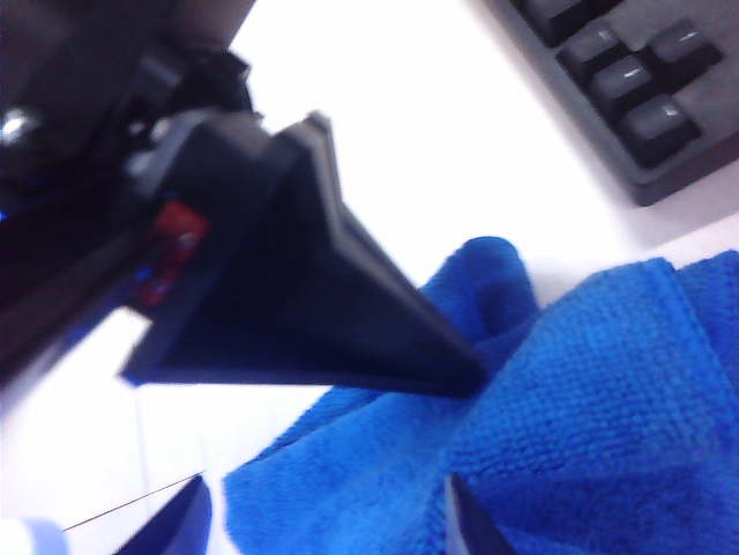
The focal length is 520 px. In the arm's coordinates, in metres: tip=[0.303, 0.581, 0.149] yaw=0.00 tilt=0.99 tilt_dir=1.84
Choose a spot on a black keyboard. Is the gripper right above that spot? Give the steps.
Black keyboard: at (642, 69)
Spot straight below the gripper: (465, 486)
Gap right in the picture ≈ 0.074 m
Gap up in the picture ≈ 0.129 m
Picture right, in the arm's axes = (cos(yaw), sin(yaw)) = (cos(0.00), sin(0.00)) = (1.000, 0.000)
Picture up, in the arm's axes = (-sin(yaw), cos(yaw)) = (0.000, 1.000)
Move = gap right × picture right + gap up × picture up = 0.074 × (1.000, 0.000) + 0.129 × (0.000, 1.000) = (0.074, 0.129) m
New position = tip + move = (0.303, 0.581) + (0.074, 0.129) = (0.377, 0.710) m
Length of the move = √(0.074² + 0.129²) = 0.149 m
Lined up (within 0.02 m)? 0.149 ≥ 0.02, so no
